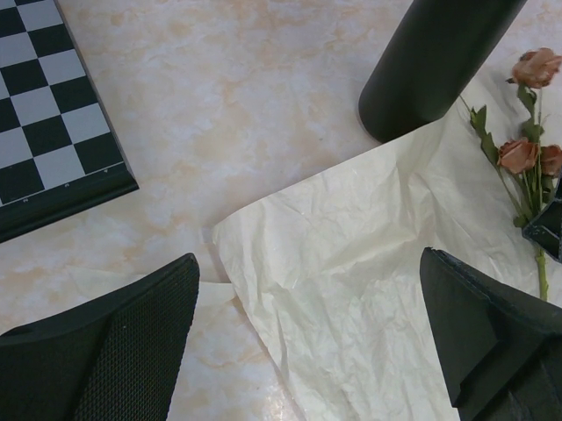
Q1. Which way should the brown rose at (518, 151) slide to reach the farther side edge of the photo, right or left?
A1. left

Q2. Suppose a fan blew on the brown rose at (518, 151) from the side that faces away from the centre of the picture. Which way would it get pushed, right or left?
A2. left

